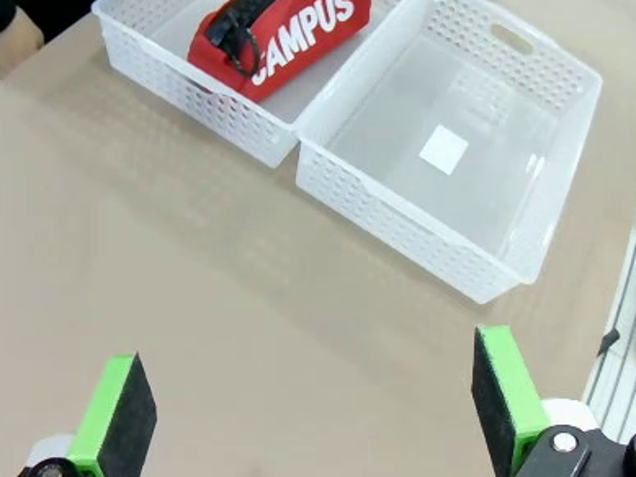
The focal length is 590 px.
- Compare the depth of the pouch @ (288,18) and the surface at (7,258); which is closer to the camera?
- the surface at (7,258)
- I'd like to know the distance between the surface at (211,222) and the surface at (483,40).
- around 0.360 meters
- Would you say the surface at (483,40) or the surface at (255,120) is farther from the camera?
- the surface at (483,40)
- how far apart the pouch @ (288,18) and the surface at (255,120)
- around 0.114 meters
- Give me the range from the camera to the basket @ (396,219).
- around 0.463 meters
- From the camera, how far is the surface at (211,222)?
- around 0.477 meters
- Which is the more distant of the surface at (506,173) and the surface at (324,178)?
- the surface at (506,173)
